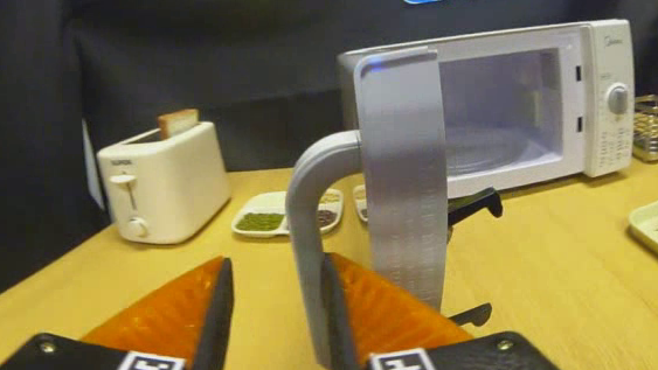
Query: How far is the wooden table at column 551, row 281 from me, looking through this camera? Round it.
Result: 32cm
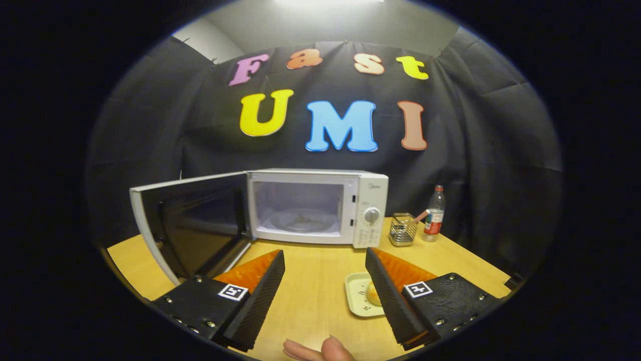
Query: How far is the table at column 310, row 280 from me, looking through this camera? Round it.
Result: 30cm
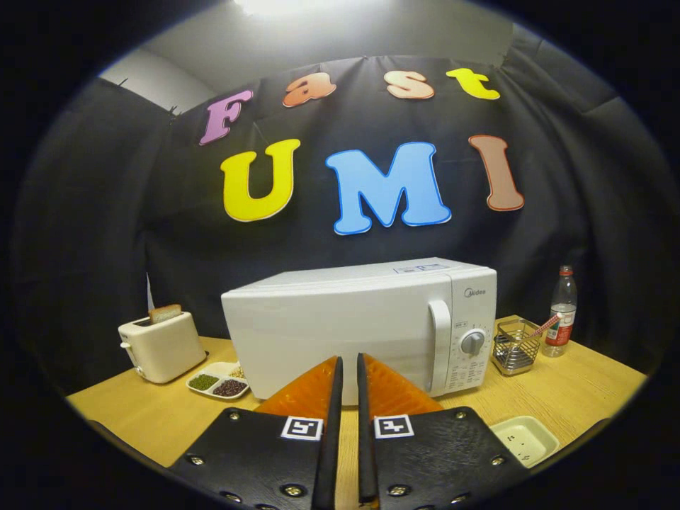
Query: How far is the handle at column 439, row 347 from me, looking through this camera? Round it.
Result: 26cm
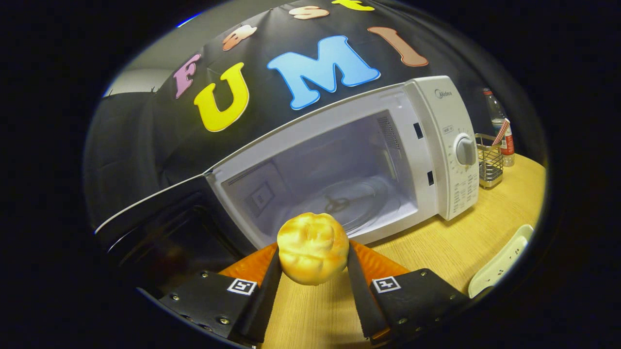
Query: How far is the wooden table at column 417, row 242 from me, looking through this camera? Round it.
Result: 18cm
